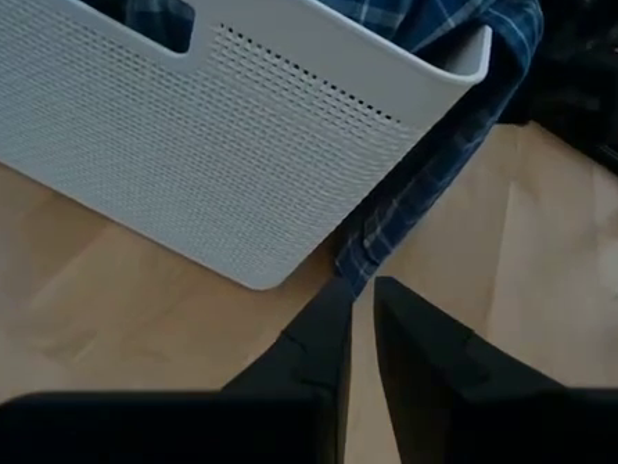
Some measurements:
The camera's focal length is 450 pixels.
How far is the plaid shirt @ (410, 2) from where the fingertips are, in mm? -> 164 mm
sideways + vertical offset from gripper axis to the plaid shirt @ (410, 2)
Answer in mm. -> 31 mm right; 80 mm up
